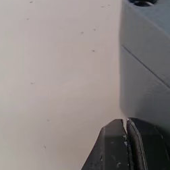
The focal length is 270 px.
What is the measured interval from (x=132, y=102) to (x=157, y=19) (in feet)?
0.105

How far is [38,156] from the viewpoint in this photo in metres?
0.099

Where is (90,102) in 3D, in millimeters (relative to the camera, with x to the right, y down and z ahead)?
(2, 7, 110)

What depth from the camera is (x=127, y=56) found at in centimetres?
7.6

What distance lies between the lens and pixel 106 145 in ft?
0.240

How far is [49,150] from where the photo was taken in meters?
0.100

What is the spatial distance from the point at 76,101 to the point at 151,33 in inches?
2.16

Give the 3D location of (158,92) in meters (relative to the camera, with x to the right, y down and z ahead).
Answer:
(0.020, 0.002, 0.071)

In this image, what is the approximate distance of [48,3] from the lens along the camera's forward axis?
0.473ft

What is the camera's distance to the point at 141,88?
77 mm

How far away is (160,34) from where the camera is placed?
0.062 m

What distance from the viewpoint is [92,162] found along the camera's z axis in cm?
7.1

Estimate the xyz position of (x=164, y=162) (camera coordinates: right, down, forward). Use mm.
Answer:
(21, 20, 67)

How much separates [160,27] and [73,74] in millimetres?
62

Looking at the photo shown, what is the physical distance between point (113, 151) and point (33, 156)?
4.1 centimetres

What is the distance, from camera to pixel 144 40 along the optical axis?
67 millimetres
